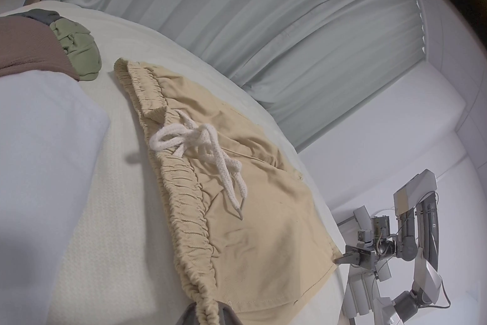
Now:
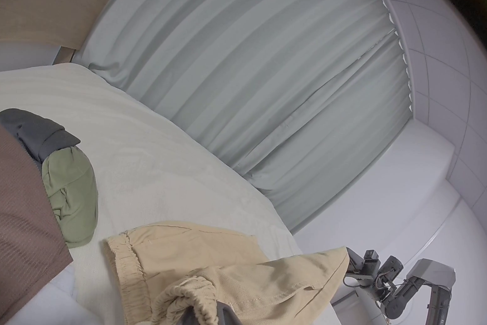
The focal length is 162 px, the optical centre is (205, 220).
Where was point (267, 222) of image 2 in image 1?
[270, 126]
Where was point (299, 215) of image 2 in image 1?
[301, 134]
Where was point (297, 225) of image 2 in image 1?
[299, 145]
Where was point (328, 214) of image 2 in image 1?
[332, 135]
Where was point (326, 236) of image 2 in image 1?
[329, 157]
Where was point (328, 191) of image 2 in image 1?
[334, 110]
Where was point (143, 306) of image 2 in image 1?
[156, 109]
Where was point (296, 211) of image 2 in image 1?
[298, 130]
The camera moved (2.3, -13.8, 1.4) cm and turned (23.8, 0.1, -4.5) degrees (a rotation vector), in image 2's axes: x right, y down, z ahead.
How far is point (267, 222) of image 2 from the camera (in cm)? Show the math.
In image 1: (270, 126)
Lens distortion: too large to triangulate
Depth ≈ 87.2 cm
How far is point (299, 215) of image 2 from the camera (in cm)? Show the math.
In image 1: (301, 134)
Lens distortion: too large to triangulate
Depth ≈ 184.8 cm
